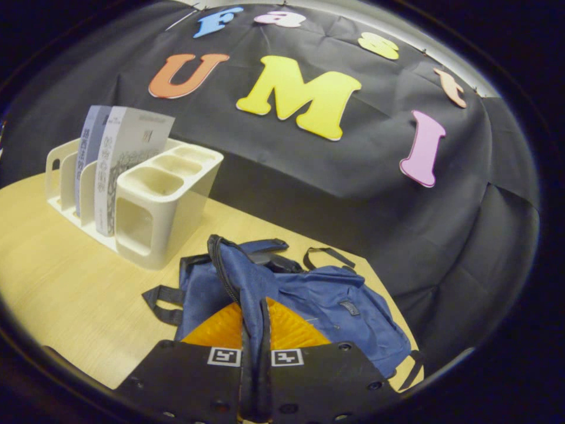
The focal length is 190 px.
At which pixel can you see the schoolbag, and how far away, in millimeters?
(304, 294), 274 millimeters

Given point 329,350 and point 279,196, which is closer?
point 329,350

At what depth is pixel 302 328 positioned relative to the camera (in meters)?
0.09

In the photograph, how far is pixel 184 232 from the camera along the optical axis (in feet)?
1.06

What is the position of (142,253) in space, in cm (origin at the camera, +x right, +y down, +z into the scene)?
(-22.3, 7.1, 24.3)

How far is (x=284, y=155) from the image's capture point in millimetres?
589

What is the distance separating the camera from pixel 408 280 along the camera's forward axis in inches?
26.19

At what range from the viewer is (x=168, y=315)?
181 mm

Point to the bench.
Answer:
[57,282]

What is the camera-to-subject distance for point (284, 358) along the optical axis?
0.06m

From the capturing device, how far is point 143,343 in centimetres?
13.1

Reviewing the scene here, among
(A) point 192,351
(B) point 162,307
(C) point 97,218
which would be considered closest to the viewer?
(A) point 192,351

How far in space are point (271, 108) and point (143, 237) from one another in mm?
566

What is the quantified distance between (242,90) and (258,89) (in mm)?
55

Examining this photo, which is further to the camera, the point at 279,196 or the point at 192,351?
the point at 279,196

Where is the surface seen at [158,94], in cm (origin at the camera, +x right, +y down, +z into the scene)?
(-46.7, -57.1, 52.4)

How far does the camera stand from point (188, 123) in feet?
1.86

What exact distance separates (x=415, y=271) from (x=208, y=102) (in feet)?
3.58

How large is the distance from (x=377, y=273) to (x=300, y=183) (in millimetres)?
518
